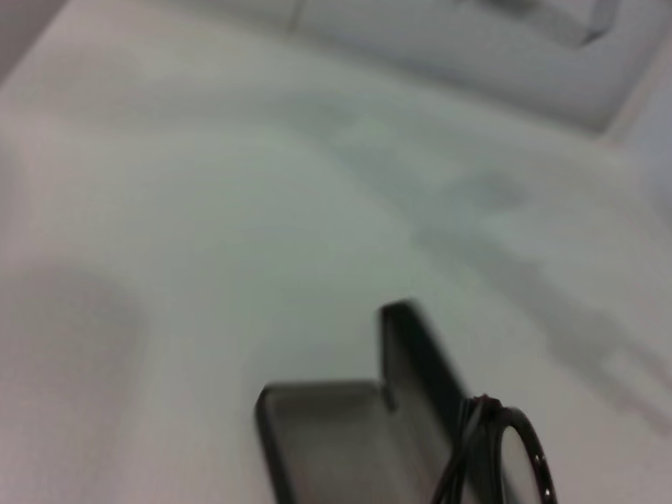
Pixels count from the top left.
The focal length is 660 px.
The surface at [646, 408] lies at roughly 0.401m from the camera.
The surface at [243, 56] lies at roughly 0.533m from the camera.
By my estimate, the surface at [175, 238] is 0.348m from the camera.
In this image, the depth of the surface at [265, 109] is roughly 0.484m.
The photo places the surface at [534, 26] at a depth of 0.665m.
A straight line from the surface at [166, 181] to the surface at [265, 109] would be 0.131m long.
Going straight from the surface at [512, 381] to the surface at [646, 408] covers 0.096m.
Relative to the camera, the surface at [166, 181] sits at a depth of 0.380m.
